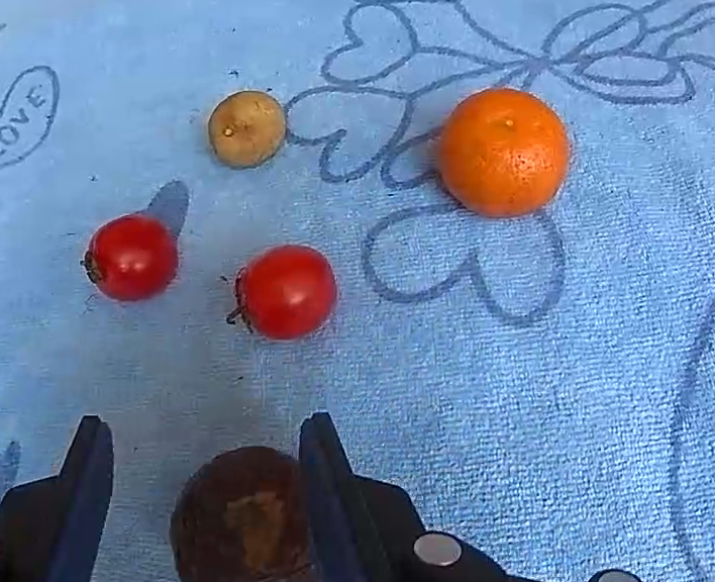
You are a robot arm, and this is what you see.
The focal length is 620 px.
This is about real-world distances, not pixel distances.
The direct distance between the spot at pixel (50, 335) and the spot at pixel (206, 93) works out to 12.3 cm.
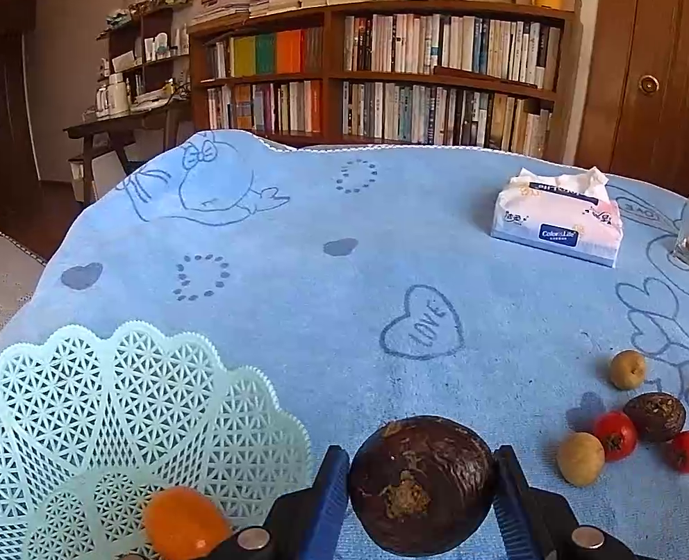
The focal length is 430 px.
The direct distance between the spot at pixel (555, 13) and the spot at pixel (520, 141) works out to 43.8 cm.
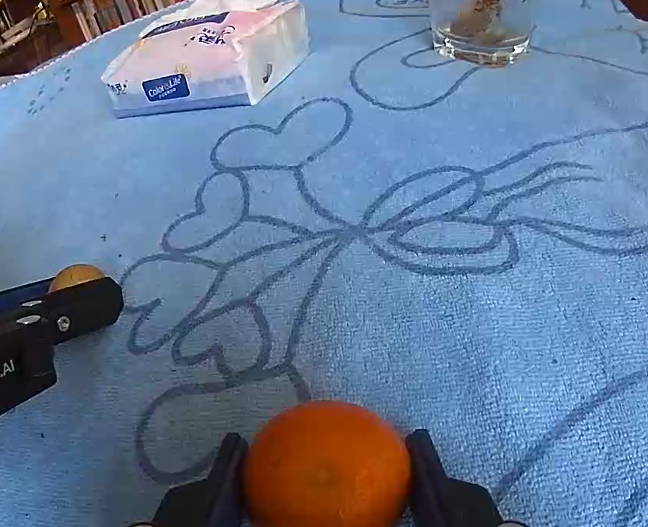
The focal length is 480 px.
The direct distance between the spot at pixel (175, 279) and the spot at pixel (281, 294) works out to 4.9 cm.
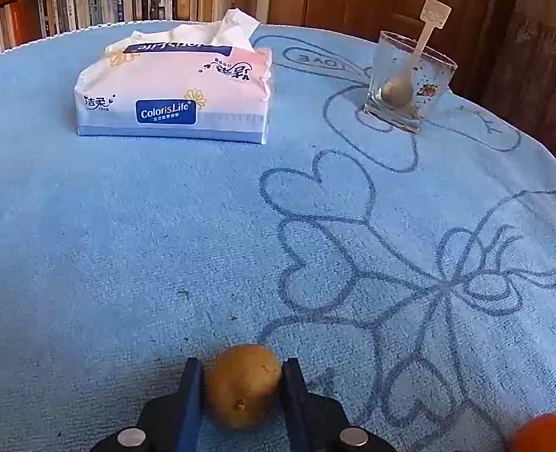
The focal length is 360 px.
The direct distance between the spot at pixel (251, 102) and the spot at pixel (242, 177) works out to 4.9 cm.
